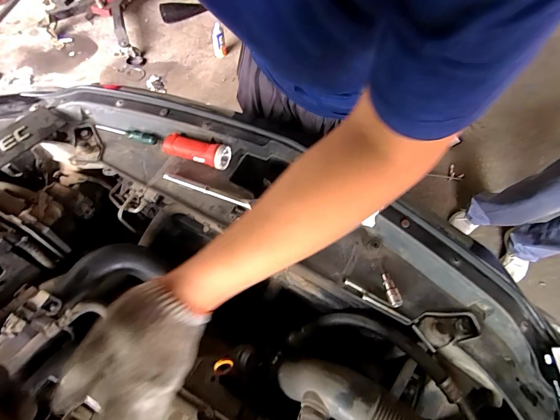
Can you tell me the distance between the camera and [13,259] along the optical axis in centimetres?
57.4

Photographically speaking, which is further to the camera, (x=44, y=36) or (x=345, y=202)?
(x=44, y=36)

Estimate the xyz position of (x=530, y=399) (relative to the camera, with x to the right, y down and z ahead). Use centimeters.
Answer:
(35.0, 26.5, 44.8)

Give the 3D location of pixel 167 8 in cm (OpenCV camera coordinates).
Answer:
(-70.1, -125.7, 199.0)

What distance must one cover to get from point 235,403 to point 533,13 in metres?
0.65

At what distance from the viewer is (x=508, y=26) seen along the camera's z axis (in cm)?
17.8

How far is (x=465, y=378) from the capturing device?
1.680 feet

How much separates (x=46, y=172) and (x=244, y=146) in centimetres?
45.3

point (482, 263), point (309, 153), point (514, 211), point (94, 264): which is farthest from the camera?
point (514, 211)

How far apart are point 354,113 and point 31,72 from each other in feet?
7.23

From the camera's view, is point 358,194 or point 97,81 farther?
point 97,81

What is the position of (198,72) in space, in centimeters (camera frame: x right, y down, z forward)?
(-46.8, -79.3, 184.7)

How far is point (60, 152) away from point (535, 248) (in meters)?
1.50

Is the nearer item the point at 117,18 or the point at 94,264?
the point at 94,264

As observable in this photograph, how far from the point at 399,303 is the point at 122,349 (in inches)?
15.14

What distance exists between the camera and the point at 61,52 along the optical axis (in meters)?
1.90

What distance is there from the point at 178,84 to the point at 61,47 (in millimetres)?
791

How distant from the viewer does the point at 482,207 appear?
4.276 feet

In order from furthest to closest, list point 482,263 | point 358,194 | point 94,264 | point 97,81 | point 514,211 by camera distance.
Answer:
point 97,81, point 514,211, point 94,264, point 482,263, point 358,194

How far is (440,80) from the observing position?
0.663 feet

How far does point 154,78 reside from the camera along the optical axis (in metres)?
1.79

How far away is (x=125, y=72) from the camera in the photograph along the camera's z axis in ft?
5.97

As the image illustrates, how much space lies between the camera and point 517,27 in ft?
0.58
